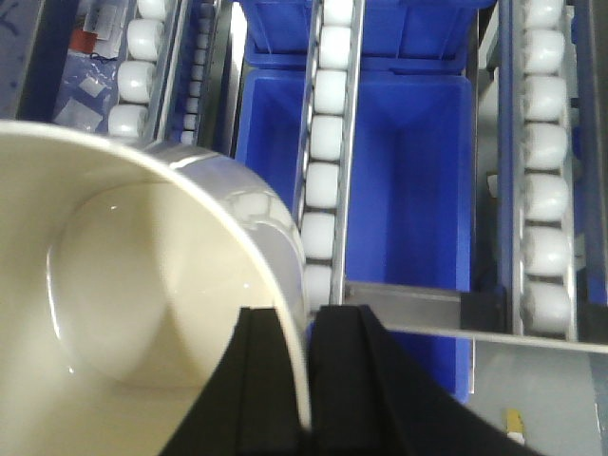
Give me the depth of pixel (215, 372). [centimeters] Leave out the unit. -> 8.8
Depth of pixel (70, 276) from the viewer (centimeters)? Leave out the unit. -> 17.5
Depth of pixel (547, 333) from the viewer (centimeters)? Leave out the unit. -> 30.8
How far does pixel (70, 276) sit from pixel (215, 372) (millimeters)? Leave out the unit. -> 112
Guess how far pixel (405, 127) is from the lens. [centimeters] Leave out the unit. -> 86.0
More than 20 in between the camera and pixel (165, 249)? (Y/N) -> N
